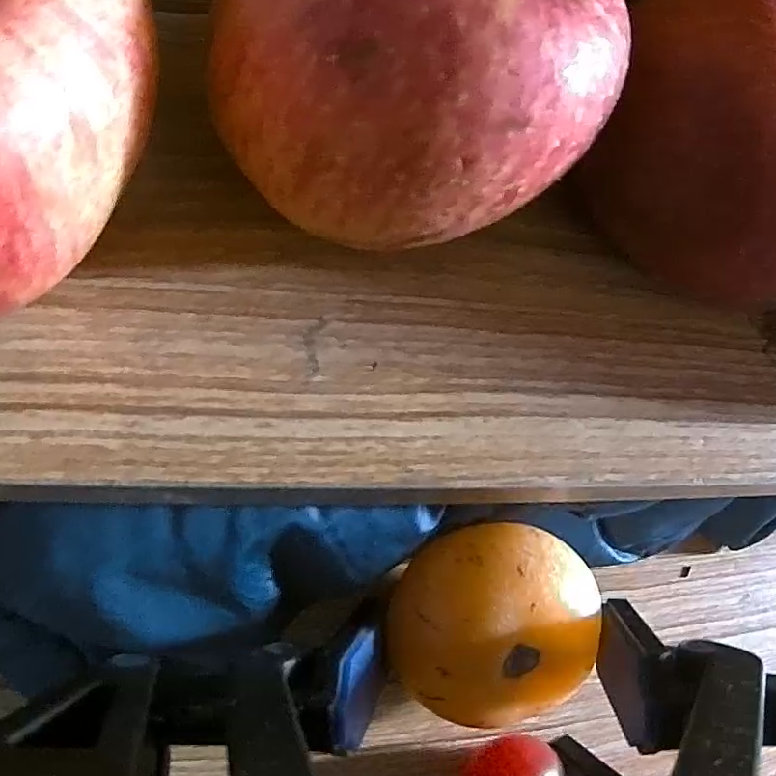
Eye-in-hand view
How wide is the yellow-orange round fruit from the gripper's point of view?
41 mm
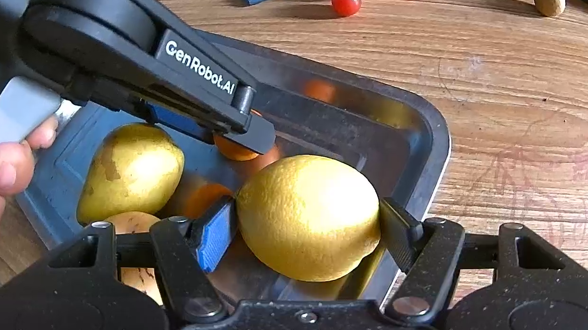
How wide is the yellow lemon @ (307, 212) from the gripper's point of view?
50 mm
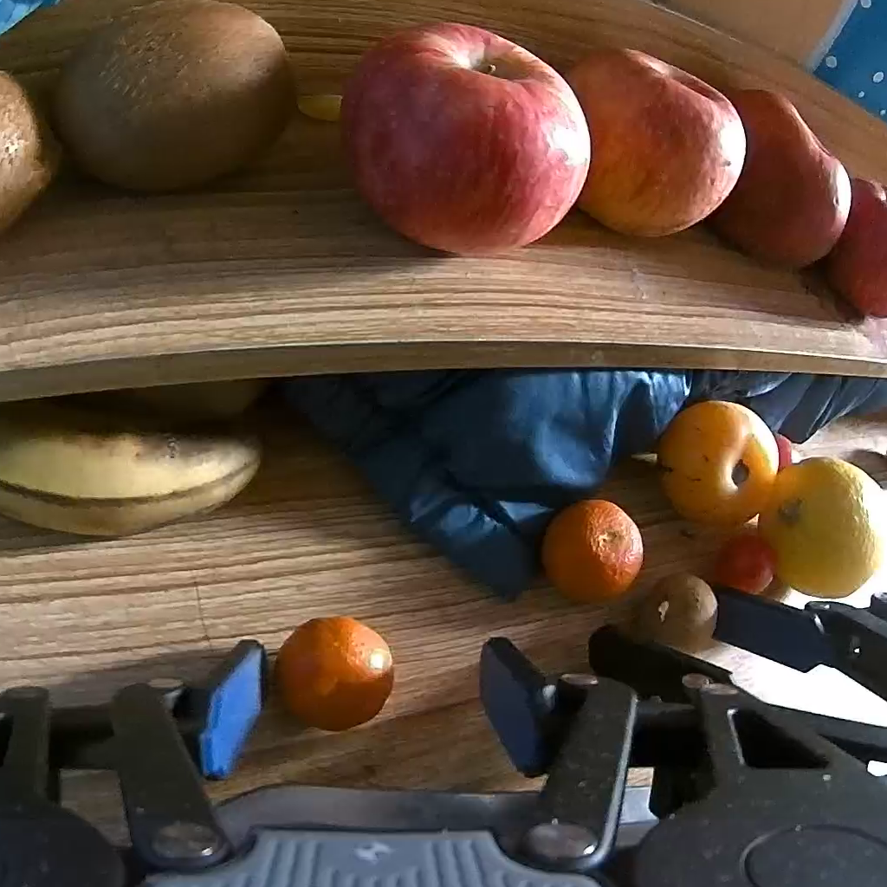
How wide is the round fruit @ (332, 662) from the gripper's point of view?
29 mm
